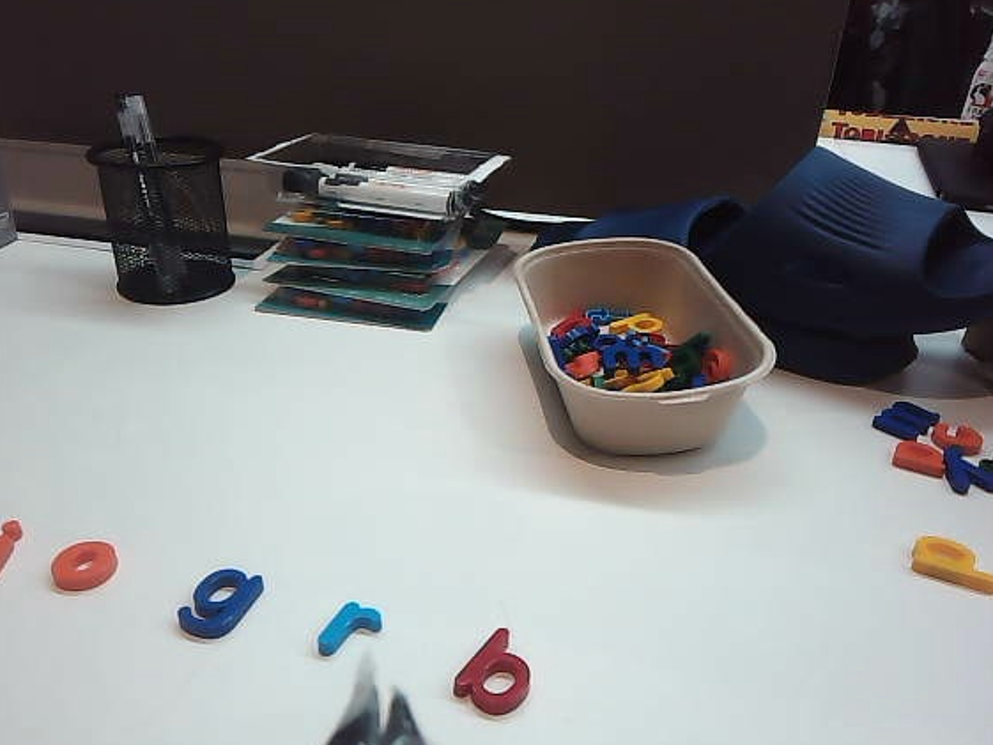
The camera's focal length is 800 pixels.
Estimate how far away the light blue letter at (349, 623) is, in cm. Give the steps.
True size: about 2.5 cm
Edge pixels: (318, 639), (378, 609)
Apparent size = sqrt((378 - 318)^2 + (639 - 609)^2) = 67 px
Distance = focal length * true size / apparent size = 800 * 2.5 / 67 = 29.9 cm
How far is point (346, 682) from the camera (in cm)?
28.8
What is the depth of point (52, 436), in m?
0.426
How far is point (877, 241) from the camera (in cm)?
45.6
